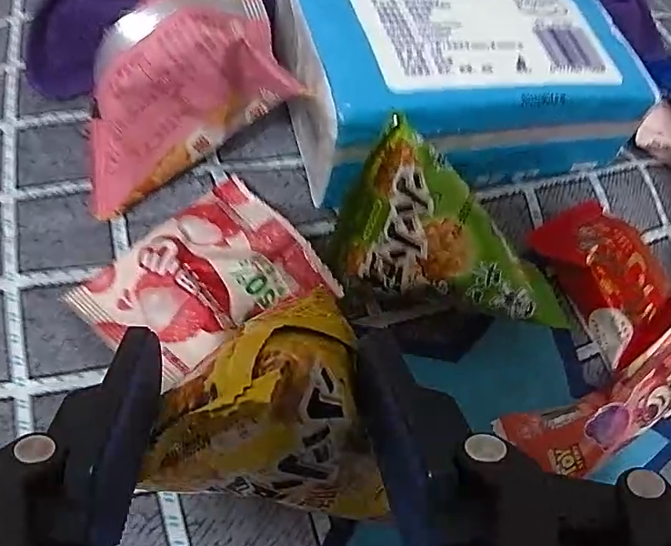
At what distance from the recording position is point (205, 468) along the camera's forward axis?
0.308 feet

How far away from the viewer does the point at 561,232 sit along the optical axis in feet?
0.708

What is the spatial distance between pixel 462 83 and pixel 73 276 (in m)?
0.152

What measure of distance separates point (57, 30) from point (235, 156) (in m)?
0.097

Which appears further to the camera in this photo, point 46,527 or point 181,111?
point 181,111

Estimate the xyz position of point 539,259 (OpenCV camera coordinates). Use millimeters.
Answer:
(82, -3, 213)

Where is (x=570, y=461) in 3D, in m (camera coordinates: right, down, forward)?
(0.078, 0.063, 0.165)

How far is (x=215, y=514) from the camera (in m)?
0.153

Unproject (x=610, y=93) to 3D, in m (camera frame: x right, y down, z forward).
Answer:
(0.115, -0.069, 0.201)

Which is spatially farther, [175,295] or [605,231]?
[605,231]

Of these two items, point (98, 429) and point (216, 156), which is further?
point (216, 156)

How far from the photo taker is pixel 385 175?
0.173 metres

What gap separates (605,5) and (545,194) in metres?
0.144

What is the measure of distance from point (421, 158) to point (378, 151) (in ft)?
0.045

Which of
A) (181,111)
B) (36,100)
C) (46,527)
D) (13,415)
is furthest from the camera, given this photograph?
(36,100)

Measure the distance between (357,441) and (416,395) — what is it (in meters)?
0.017

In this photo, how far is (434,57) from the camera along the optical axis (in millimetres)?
185

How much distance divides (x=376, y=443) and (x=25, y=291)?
0.142 meters

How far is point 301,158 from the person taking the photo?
0.224m

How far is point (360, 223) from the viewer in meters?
0.177

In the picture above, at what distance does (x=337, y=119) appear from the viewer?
0.563 feet

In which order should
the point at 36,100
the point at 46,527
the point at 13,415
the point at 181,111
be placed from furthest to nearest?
1. the point at 36,100
2. the point at 181,111
3. the point at 13,415
4. the point at 46,527

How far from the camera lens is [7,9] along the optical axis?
0.234 meters
